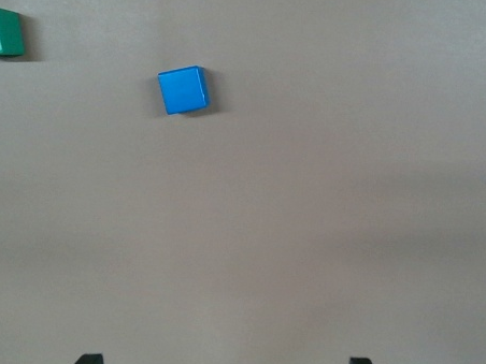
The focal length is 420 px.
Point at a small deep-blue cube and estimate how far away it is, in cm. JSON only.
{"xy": [183, 85], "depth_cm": 49.8}
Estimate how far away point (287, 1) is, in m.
0.51
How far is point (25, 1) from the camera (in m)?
0.51
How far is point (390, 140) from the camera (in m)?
0.57
